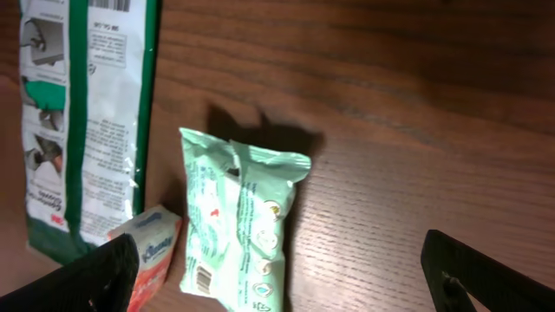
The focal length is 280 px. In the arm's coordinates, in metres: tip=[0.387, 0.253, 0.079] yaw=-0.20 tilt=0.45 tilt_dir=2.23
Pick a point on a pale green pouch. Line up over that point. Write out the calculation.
Pale green pouch: at (238, 226)
Going straight down, the gripper lands at: (324, 192)
Offset right in the image ≈ -0.044 m
Offset up in the image ≈ -0.016 m
Image right, in the arm's axes = (cos(yaw), sin(yaw)) = (cos(-0.20), sin(-0.20)) = (0.980, -0.199)
Image up, in the arm's axes = (-sin(yaw), cos(yaw)) = (0.199, 0.980)
Move = offset right × image right + offset up × image up = -0.044 × (0.980, -0.199) + (-0.016) × (0.199, 0.980) = (-0.046, -0.007) m
Goal = tip + move = (0.387, 0.253) + (-0.046, -0.007) = (0.341, 0.246) m
Distance to move = √((-0.046)² + (-0.007)²) = 0.047 m
Lined up already (within 0.02 m)? 0.047 ≥ 0.02, so no
